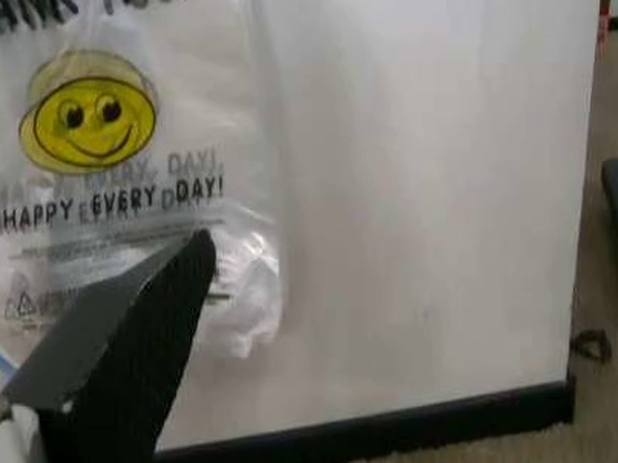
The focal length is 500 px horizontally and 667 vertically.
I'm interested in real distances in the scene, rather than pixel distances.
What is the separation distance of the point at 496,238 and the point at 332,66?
23.5cm

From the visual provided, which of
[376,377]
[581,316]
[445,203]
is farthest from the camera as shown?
[581,316]

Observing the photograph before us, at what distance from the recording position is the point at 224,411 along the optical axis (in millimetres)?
610

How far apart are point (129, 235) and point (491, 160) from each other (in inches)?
14.47

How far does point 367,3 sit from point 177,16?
172 millimetres

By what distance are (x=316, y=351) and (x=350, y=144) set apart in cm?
19.2

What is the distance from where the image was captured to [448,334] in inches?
22.94

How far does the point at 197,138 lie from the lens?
17.66 inches

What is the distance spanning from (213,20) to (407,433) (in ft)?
1.419

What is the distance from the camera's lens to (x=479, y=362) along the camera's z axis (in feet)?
1.953

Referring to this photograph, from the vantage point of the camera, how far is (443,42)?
0.480 meters

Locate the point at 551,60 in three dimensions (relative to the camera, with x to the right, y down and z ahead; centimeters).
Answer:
(24.9, -13.2, 48.4)

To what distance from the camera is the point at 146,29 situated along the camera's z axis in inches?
17.18

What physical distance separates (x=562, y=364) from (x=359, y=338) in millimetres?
267

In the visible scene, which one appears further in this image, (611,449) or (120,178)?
(611,449)

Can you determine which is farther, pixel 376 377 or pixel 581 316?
pixel 581 316

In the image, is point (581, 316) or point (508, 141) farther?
point (581, 316)

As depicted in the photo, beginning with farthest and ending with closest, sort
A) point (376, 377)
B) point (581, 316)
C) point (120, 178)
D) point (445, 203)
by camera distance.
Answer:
1. point (581, 316)
2. point (376, 377)
3. point (445, 203)
4. point (120, 178)

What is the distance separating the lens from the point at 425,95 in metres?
0.495

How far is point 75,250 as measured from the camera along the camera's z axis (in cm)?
48.9

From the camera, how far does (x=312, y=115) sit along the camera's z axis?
50.1cm

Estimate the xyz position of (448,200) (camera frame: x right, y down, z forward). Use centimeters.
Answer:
(15.3, -2.6, 52.9)

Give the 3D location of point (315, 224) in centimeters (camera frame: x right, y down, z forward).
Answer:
(0.9, -0.5, 53.6)
